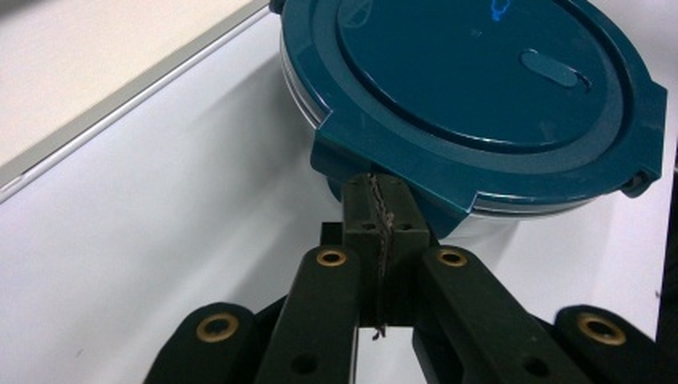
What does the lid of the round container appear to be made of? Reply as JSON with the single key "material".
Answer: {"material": "plastic"}
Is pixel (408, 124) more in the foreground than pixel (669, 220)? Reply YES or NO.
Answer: YES.
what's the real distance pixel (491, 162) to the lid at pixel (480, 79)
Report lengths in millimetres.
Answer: 32
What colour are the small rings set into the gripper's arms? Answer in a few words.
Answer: Brassy gold
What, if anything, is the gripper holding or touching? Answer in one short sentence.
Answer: The gripper's closed tips appear to be at a clip on the edge of the container's lid.
